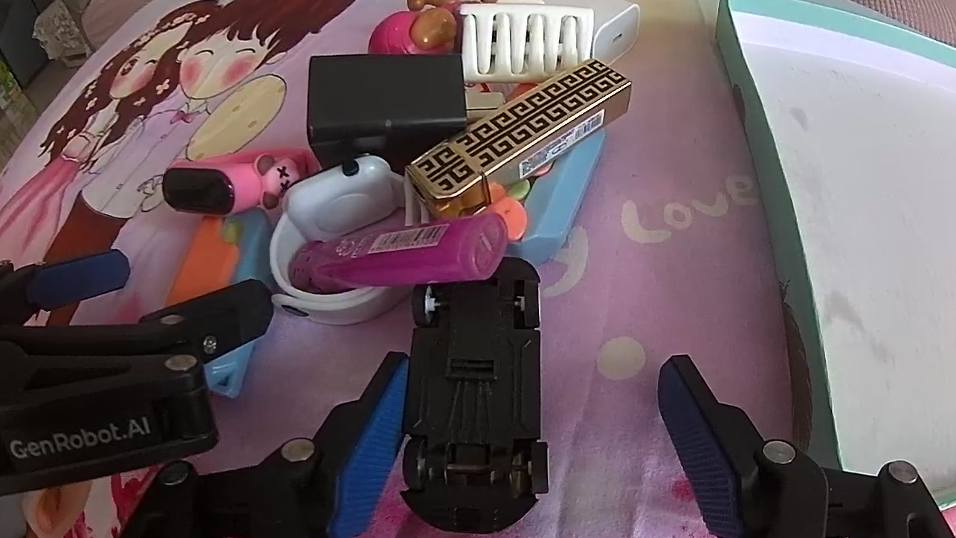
To focus on the white clip instead of the black toy car, should a photographer set the lens nearer or farther?
1. farther
2. nearer
Answer: 1
Laying a cloth over one half of the frame, right or left, which half leaves the part of the teal tray at pixel column 755, row 131 uncovered?
1. right
2. left
Answer: 2
After mirroring the image top-to-bottom, is the teal tray at pixel column 755, row 131 on the left or right side?
1. right
2. left
Answer: 1
